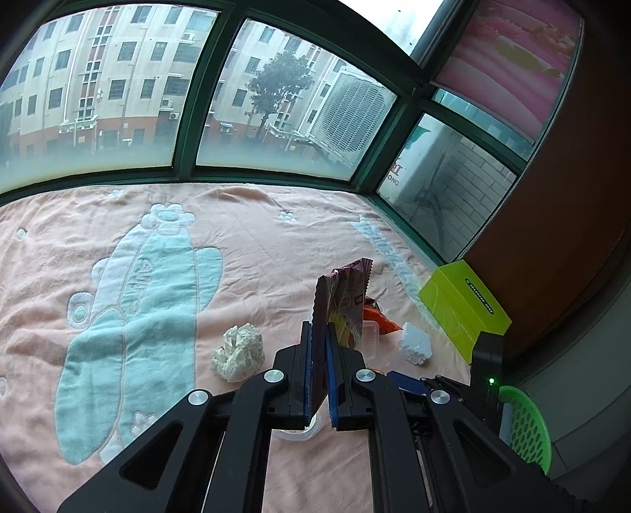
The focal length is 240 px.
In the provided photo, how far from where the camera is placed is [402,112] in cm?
64.5

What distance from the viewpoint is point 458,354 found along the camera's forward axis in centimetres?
42.0

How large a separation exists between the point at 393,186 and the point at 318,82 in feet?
2.149

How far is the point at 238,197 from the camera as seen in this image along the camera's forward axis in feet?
1.621

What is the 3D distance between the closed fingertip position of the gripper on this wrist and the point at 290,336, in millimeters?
194

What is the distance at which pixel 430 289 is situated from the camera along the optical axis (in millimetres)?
485

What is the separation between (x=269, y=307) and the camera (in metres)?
0.330

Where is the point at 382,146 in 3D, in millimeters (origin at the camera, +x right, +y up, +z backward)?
(231, 417, -734)

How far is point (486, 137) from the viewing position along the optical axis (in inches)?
19.84

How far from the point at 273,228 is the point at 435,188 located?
99.1 centimetres

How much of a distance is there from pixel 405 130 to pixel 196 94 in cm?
67.4

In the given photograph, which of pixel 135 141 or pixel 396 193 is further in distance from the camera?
pixel 396 193

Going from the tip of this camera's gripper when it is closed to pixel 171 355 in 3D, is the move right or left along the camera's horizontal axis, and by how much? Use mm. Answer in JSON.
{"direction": "left", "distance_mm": 158}

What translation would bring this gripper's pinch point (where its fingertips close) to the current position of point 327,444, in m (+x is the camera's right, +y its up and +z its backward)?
(0.014, -0.162, -0.089)

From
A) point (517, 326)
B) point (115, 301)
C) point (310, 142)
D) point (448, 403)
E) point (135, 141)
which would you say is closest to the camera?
point (448, 403)

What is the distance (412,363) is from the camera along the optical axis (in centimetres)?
35.7

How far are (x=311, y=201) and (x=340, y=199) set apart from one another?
0.139 metres

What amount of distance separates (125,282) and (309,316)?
271mm

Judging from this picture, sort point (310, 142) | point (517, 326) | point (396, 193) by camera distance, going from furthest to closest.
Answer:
point (396, 193), point (310, 142), point (517, 326)

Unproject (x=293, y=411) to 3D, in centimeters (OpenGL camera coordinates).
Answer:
(-0.7, -4.5, -6.6)

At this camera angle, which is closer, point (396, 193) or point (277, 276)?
point (277, 276)

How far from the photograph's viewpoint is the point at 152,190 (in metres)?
0.394

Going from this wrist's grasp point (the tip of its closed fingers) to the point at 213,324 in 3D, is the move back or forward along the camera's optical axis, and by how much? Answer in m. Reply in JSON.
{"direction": "forward", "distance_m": 0.143}

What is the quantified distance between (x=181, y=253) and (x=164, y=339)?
146 millimetres

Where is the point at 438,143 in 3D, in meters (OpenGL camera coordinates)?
(0.536, 0.545, -0.854)

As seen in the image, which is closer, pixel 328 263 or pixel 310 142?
pixel 328 263

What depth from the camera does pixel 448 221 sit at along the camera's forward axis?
45.84 inches
